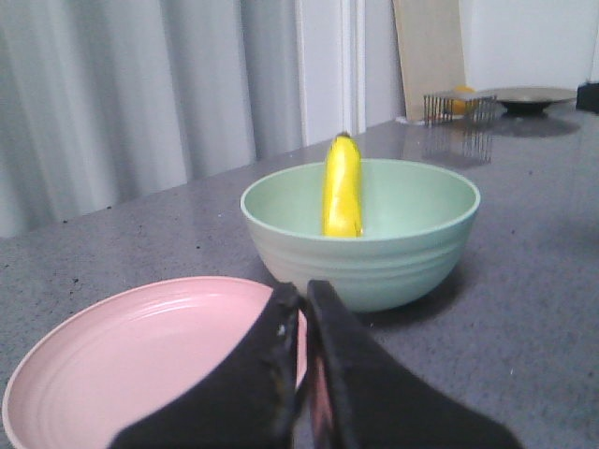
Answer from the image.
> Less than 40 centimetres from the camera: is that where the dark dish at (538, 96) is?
no
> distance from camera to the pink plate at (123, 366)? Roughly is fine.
roughly 34 centimetres
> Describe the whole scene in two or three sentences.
A pink plate and a pale green bowl holding a yellow, elongated item sit on a dark speckled countertop. Further back are a small wire rack and a dark, shallow dish, with light grey vertical panels or folds behind the counter on the left. Dark, blurry gripper fingers show at the bottom of the view.
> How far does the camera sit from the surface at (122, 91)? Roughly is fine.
roughly 69 centimetres
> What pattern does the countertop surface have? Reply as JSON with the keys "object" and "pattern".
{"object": "countertop", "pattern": "speckled"}
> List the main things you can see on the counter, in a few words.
Pink plate, green bowl, yellow elongated item, wire rack, dark dish
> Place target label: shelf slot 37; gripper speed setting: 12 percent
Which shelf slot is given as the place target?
The place target is shelf slot 37.
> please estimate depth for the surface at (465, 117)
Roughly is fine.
roughly 107 centimetres
